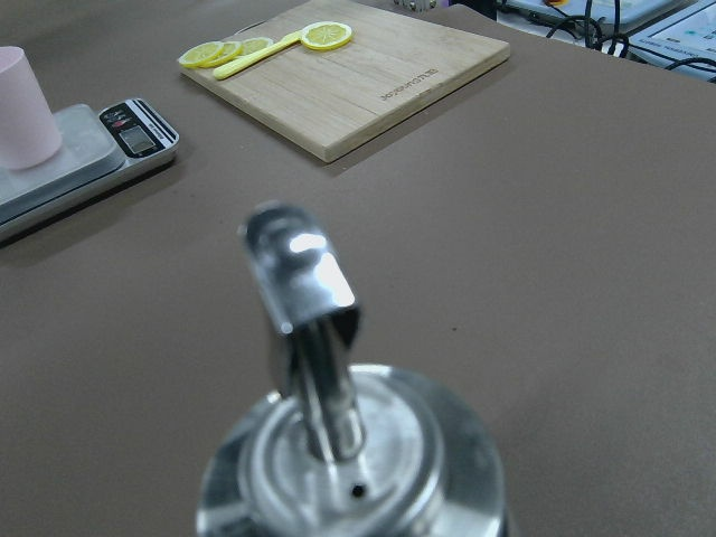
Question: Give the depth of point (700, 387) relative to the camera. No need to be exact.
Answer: ~10 inches

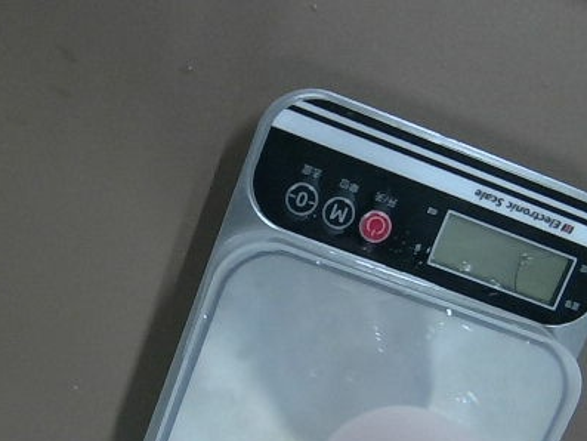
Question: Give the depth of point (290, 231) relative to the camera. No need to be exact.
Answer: ~10 inches

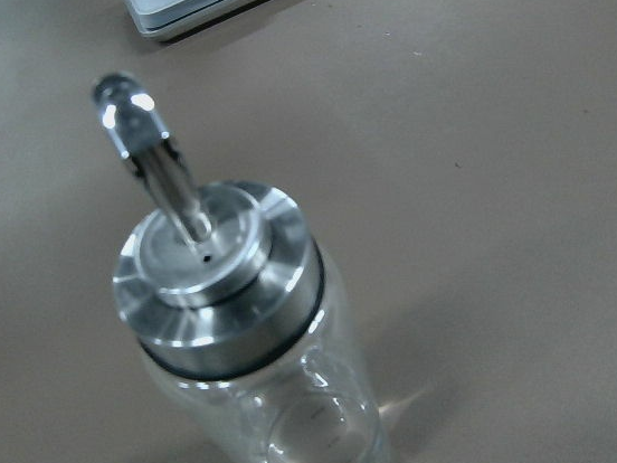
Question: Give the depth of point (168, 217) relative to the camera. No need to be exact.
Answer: ~5 inches

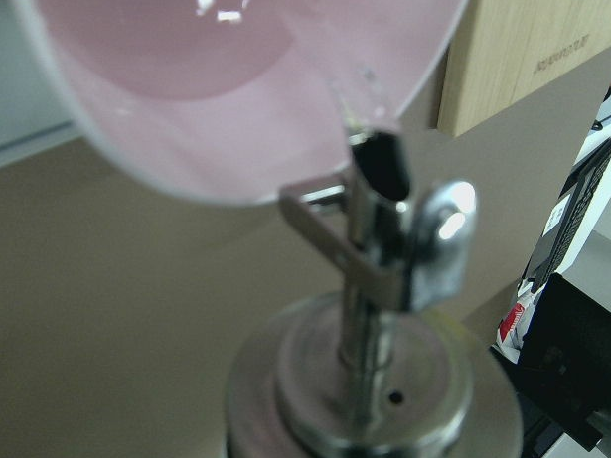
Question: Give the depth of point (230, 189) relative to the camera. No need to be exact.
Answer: ~3 inches

